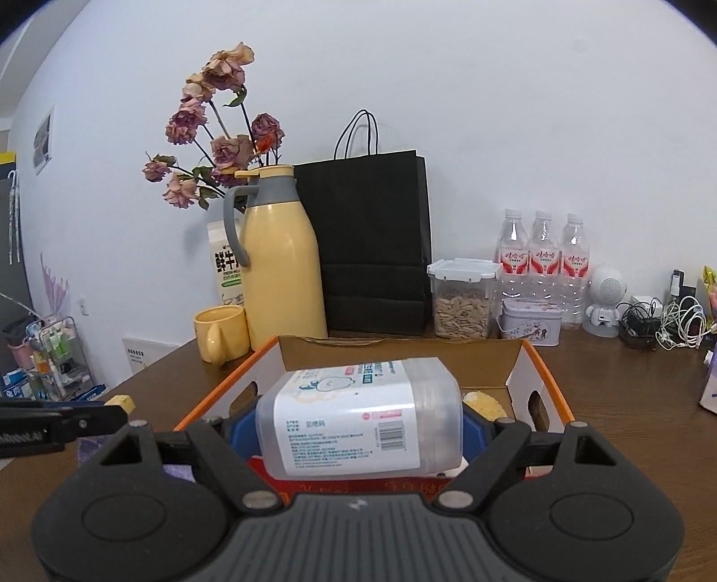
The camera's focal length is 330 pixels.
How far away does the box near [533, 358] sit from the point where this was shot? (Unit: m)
0.335 m
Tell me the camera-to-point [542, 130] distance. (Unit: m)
0.499 m
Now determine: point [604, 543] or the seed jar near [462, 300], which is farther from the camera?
the seed jar near [462, 300]
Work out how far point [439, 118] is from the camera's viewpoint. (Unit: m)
0.561 m
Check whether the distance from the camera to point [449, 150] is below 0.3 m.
no
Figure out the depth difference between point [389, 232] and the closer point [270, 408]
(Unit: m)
0.453 m
